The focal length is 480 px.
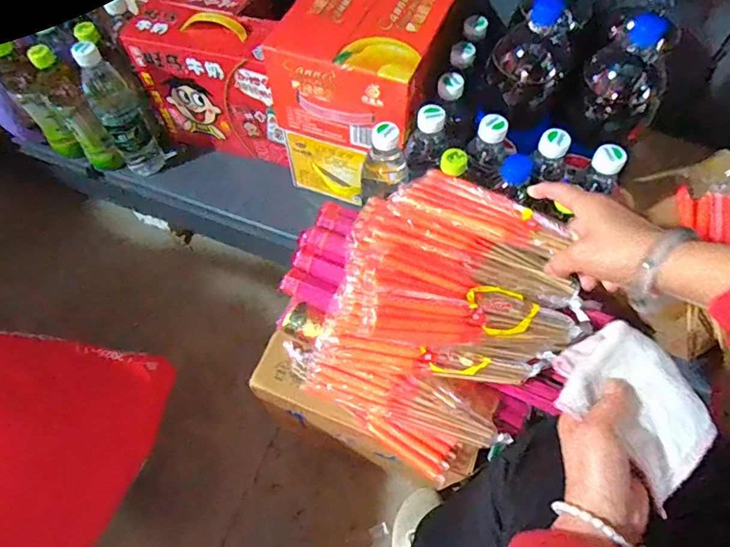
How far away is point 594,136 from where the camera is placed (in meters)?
0.57

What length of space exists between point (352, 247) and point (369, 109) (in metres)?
0.19

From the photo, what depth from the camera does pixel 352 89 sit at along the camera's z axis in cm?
60.7

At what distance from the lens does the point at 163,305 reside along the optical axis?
1.08 m

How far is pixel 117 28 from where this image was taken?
759mm

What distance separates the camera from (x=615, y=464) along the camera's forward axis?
0.35 meters

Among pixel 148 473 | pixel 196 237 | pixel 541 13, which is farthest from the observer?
pixel 196 237

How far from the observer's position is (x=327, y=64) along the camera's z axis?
59.0 cm

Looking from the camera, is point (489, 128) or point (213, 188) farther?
point (213, 188)

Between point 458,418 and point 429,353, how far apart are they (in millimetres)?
87

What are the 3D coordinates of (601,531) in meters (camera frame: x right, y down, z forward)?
(0.162, 0.177, 0.329)

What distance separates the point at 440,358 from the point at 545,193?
0.709ft

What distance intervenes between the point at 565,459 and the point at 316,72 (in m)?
0.51

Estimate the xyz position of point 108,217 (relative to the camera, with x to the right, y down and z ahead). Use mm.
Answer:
(-584, -129, 1094)

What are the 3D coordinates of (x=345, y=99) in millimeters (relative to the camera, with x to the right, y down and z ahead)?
(-26, -225, 620)

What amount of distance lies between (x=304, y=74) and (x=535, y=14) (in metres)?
0.28

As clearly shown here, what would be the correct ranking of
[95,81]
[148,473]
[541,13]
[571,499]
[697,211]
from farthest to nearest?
[148,473] → [95,81] → [697,211] → [541,13] → [571,499]

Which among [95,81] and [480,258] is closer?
[480,258]

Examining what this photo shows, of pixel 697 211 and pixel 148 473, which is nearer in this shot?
pixel 697 211

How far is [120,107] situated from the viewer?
2.529 ft

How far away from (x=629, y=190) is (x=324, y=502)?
683 millimetres

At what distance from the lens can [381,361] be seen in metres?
0.56

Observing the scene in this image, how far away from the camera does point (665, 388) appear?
40.2cm
